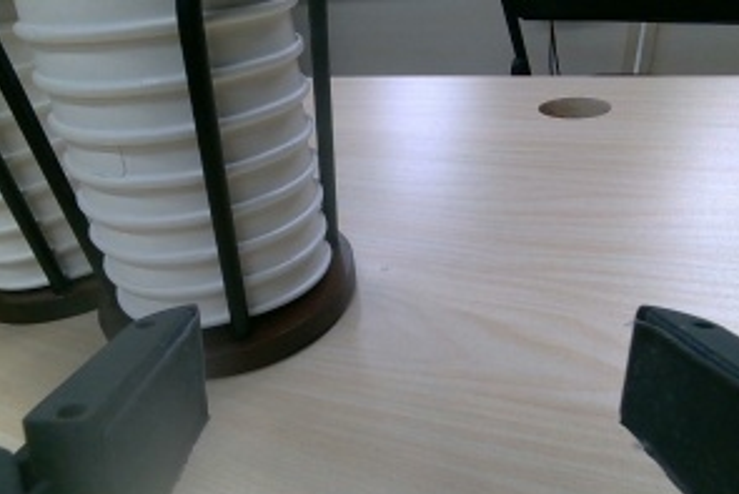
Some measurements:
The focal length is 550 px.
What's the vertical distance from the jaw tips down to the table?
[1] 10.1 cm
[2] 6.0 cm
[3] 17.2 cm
[2]
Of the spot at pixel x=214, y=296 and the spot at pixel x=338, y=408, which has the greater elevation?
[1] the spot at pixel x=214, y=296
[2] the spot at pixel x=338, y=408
[1]
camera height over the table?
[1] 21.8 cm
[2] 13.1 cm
[2]
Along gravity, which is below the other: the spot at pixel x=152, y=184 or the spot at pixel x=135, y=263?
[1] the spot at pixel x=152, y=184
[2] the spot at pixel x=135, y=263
[2]
